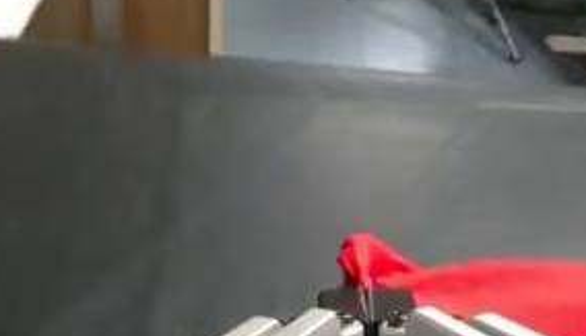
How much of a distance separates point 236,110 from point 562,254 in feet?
0.663

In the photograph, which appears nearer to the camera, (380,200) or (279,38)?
(380,200)

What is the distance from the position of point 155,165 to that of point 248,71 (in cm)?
10.9

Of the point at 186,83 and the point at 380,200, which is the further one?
the point at 186,83

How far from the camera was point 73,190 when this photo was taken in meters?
0.347

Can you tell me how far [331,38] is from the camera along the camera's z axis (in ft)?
6.838

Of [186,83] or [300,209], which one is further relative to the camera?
[186,83]

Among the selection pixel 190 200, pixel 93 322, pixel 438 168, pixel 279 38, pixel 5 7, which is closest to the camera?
pixel 93 322

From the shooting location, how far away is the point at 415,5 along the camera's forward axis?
2296 mm

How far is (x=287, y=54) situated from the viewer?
1.988 metres

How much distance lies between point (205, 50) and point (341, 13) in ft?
4.407

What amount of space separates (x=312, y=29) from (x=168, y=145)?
178.3 centimetres

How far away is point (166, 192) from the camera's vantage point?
0.353 m

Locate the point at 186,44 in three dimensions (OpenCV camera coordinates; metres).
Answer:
(-0.149, -0.176, 0.967)

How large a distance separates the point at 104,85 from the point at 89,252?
0.438 feet

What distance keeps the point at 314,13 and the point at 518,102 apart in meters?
1.804

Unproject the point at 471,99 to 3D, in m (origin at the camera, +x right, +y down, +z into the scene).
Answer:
(0.120, -0.046, 0.448)

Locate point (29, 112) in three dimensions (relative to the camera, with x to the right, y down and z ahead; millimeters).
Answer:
(-147, -32, 390)

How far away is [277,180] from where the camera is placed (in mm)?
368

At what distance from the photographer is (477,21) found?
7.402 feet

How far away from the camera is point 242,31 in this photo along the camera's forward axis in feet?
6.769

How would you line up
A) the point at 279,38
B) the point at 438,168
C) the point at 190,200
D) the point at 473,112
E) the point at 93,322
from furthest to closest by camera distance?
the point at 279,38
the point at 473,112
the point at 438,168
the point at 190,200
the point at 93,322

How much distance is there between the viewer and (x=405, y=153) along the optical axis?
0.397 m
